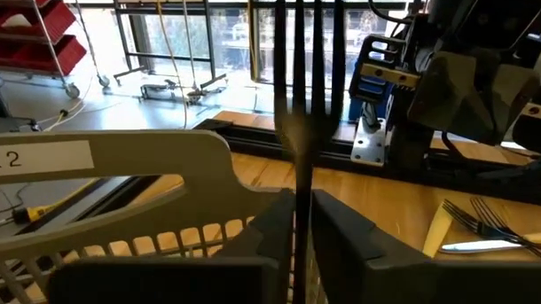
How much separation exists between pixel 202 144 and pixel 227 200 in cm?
3.0

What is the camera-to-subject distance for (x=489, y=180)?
40.1cm

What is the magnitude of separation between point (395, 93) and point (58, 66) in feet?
11.443

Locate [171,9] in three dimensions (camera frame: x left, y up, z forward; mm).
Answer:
(1030, 1487, 2990)

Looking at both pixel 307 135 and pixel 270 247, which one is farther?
pixel 307 135

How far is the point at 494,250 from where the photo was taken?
315 mm

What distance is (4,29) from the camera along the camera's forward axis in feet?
9.071

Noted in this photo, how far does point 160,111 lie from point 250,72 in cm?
108.8

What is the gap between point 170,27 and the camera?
3.110 metres

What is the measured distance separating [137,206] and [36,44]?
3768 millimetres

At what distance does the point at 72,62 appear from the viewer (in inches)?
118.46

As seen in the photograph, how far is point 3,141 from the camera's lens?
99 millimetres

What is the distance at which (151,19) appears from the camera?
311.6 centimetres

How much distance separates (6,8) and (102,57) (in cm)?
85.9

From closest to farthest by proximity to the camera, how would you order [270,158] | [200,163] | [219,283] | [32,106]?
[219,283] → [200,163] → [270,158] → [32,106]

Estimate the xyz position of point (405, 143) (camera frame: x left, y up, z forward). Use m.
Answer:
(-0.193, 0.013, 0.410)

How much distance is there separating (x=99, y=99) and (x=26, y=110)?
2.007ft

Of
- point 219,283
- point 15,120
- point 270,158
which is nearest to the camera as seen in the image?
point 219,283

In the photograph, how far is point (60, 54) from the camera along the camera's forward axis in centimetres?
287.6

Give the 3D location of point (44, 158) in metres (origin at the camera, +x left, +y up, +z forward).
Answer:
(0.081, -0.002, 0.102)

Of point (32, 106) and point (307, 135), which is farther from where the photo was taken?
point (32, 106)

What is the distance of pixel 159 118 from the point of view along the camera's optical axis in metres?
2.544

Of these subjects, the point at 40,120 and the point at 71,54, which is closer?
the point at 40,120
